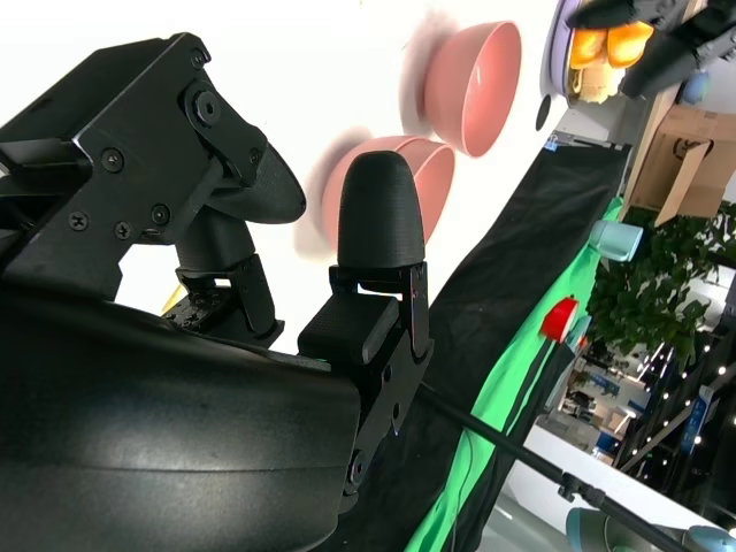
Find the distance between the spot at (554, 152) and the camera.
41.5 in
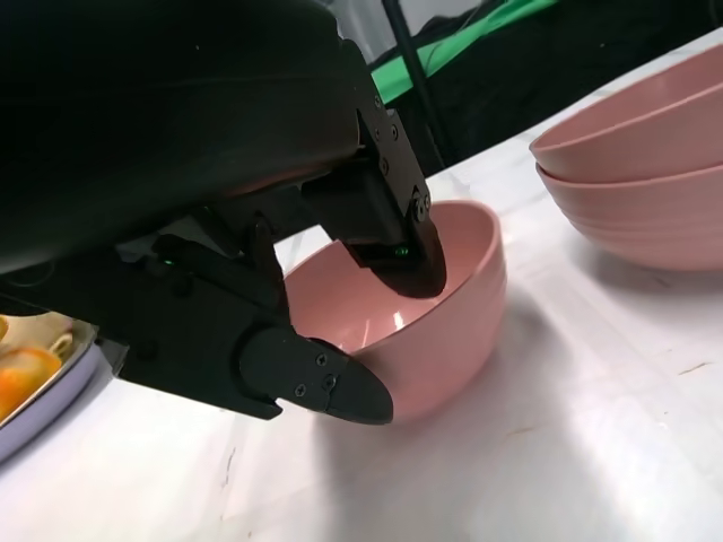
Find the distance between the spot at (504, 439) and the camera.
6.1 in
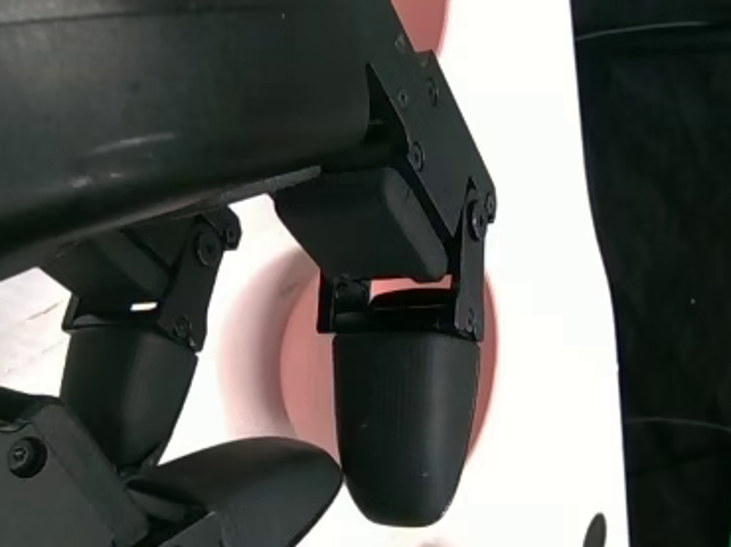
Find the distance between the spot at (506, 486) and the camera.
20.6 in
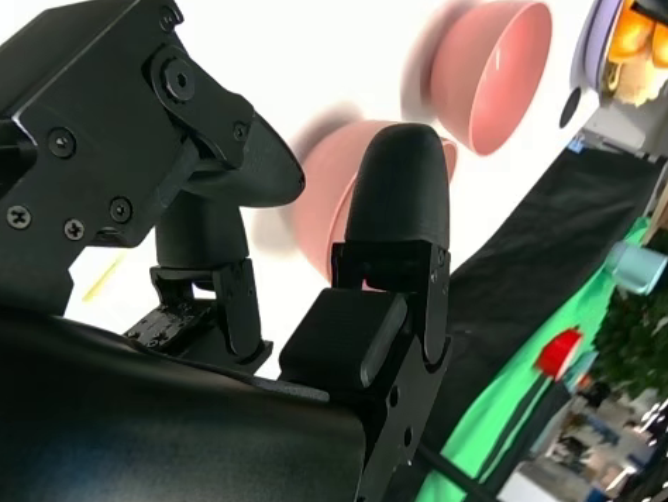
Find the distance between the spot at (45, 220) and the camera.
2.8 in
